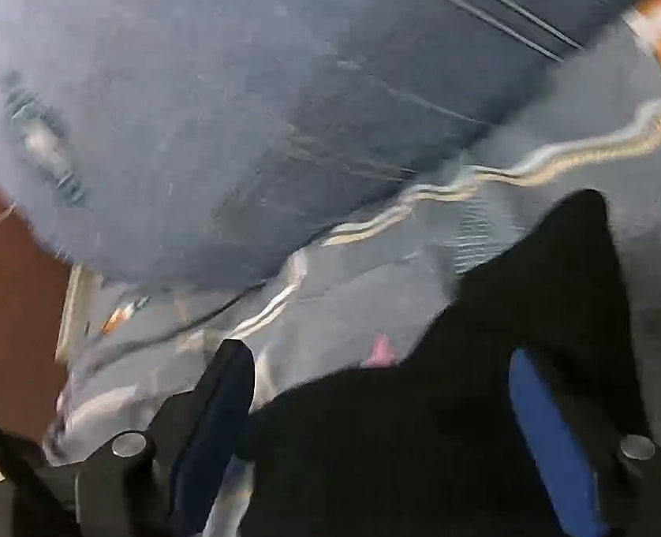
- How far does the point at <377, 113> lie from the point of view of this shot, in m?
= 0.30
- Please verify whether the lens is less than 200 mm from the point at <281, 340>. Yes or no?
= No
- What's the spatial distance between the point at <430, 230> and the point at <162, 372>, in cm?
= 36
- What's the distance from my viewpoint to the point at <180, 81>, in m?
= 0.33
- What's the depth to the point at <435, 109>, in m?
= 0.29
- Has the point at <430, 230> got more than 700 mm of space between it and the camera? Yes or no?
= No
